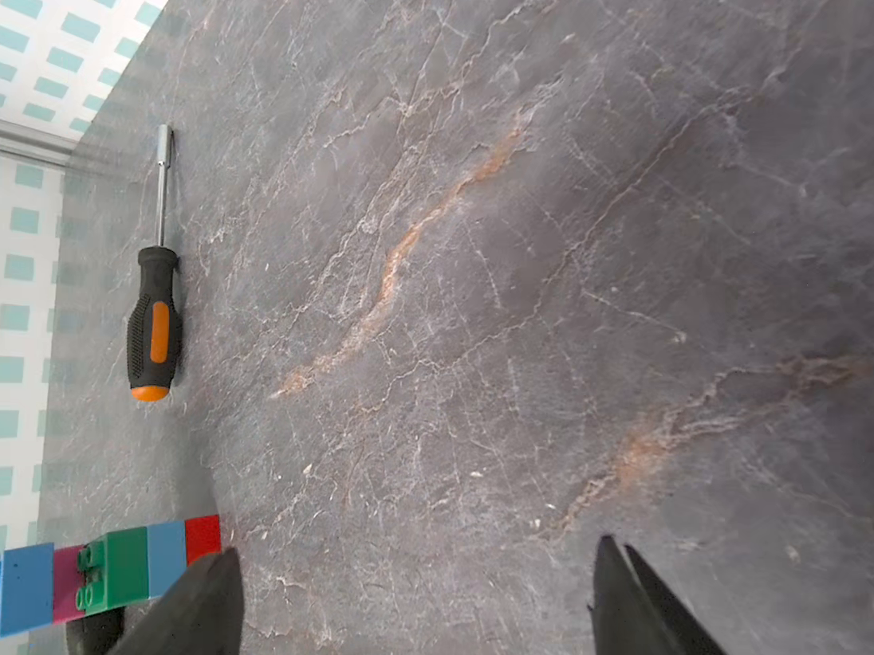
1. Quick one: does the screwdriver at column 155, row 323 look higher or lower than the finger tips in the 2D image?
Higher.
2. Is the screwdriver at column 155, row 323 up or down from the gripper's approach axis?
Down.
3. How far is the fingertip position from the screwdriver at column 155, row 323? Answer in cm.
30.5 centimetres.
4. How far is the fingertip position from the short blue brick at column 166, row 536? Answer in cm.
23.2 centimetres.
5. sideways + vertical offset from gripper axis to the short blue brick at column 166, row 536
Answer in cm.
Left by 12.7 centimetres, down by 14.3 centimetres.
